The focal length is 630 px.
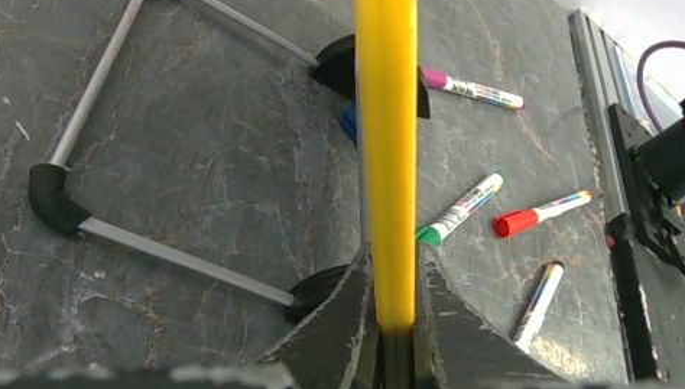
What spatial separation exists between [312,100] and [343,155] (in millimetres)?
35

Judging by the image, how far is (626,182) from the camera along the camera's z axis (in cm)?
53.4

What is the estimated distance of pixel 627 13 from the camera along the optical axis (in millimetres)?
779

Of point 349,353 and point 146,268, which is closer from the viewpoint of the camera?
point 349,353

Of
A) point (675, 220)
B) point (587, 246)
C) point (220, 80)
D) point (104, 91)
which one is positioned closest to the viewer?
point (104, 91)

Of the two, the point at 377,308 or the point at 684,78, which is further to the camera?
the point at 684,78

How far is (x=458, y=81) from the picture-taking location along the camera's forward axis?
0.43 meters

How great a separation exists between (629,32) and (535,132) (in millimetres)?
415

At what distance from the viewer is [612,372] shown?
1.218 feet

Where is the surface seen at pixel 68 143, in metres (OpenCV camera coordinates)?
(-0.097, -0.018, 0.234)

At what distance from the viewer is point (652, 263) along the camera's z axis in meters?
0.48

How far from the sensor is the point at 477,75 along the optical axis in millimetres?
481

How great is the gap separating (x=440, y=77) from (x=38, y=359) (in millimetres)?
304

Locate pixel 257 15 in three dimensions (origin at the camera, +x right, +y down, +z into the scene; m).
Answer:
(-0.046, -0.099, 0.348)

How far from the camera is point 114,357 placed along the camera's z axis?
0.21 metres

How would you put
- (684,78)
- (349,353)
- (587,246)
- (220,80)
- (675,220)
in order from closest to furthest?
1. (349,353)
2. (220,80)
3. (587,246)
4. (675,220)
5. (684,78)

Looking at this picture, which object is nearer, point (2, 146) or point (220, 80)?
point (2, 146)

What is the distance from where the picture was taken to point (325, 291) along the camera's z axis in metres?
0.24

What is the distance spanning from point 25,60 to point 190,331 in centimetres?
12.0

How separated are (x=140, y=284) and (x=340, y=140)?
0.466 ft

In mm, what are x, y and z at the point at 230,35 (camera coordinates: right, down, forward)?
(-56, -81, 325)

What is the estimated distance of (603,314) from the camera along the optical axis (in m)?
0.40

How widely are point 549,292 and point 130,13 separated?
26.7 cm
